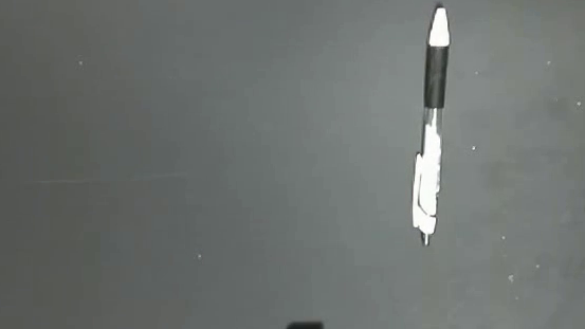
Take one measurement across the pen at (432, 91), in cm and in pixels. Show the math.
Real size ≈ 14.0 cm
Opposite edges: (422, 242), (438, 5)
Size in pixels = √((438 − 422)² + (242 − 5)²) = 238 px
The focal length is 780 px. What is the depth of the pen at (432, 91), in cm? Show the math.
Distance from the camera = focal length × real size ÷ size in pixels = 780 × 14.0 ÷ 238 = 45.9 cm
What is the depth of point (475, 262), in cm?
49.0
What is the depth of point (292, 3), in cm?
42.7
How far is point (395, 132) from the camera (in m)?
0.457
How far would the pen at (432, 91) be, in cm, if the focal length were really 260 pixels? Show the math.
Distance from the camera = focal length × real size ÷ size in pixels = 260 × 14.0 ÷ 238 = 15.3 cm
